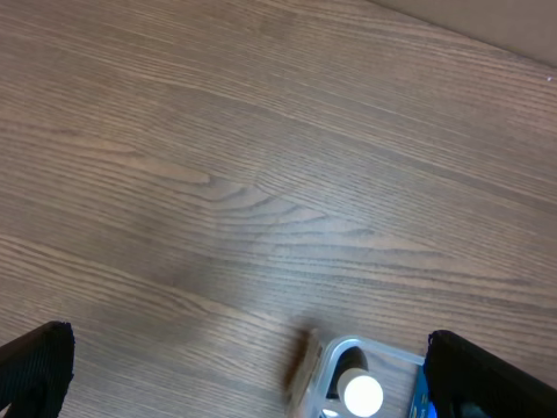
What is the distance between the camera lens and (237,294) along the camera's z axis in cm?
39.0

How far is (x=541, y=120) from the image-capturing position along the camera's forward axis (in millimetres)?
466

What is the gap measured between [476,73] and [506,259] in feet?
0.71

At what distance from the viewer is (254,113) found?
41.3 centimetres

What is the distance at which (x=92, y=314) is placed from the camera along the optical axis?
36.5 cm

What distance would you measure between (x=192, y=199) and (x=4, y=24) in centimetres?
27.8

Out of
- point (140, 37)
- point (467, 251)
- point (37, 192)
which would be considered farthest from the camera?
point (467, 251)

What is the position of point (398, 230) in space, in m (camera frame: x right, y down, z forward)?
(0.130, 0.024, 0.424)

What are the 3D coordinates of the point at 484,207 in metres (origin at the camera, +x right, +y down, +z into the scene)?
(0.232, -0.002, 0.443)

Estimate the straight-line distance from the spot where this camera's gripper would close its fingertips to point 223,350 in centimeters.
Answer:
31.1

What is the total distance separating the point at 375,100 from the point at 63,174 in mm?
349

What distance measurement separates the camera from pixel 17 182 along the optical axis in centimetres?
36.6

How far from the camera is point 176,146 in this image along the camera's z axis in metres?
0.40

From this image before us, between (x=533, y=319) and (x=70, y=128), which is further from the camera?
(x=533, y=319)

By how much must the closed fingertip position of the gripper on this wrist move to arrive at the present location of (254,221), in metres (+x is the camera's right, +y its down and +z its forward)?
(-0.018, -0.021, 0.306)

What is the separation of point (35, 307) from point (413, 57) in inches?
19.42

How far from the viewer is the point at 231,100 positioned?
411 mm

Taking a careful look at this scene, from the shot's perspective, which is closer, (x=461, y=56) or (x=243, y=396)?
(x=243, y=396)

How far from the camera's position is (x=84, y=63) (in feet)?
1.28

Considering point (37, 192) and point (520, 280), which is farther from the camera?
point (520, 280)

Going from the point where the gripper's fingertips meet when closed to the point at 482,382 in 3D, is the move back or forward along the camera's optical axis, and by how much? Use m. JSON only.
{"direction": "back", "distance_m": 0.019}

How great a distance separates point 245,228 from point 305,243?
66mm

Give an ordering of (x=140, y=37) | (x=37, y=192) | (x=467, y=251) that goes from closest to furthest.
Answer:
1. (x=37, y=192)
2. (x=140, y=37)
3. (x=467, y=251)

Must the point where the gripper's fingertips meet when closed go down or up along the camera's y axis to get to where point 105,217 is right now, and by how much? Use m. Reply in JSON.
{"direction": "up", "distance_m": 0.025}

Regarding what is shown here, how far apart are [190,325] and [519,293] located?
0.36 meters

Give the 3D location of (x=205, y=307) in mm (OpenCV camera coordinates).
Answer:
(-75, 101, 383)

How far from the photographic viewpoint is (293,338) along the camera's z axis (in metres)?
0.39
